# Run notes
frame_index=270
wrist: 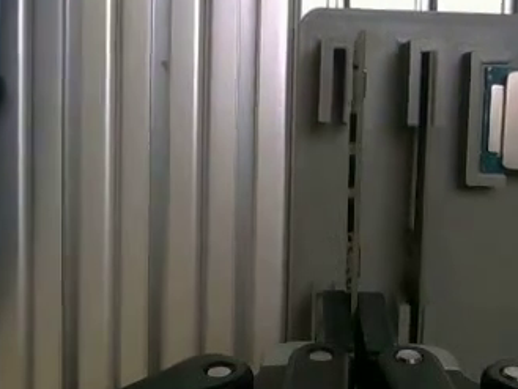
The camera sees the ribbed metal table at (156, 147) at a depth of 29 cm.
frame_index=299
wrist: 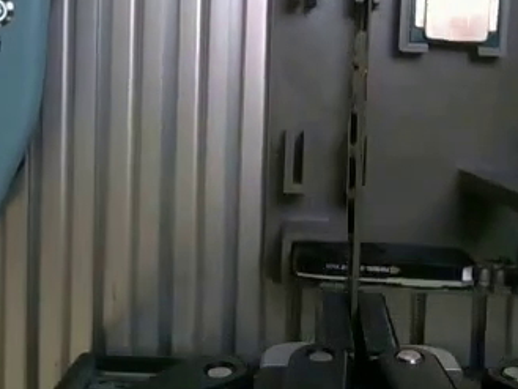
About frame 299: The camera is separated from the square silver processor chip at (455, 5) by 35 cm.
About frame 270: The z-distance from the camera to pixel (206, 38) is 28 cm.
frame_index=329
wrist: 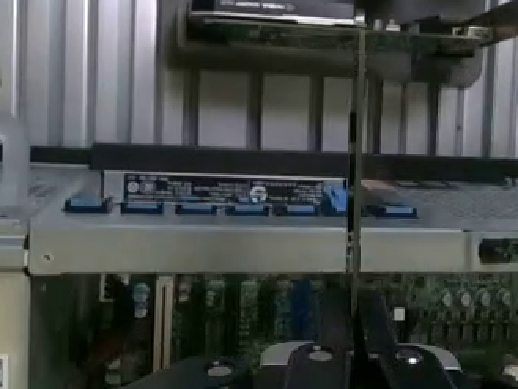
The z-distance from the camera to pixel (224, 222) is 23 cm.
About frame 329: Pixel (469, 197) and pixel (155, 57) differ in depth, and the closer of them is pixel (469, 197).
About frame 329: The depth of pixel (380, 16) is 38 cm.
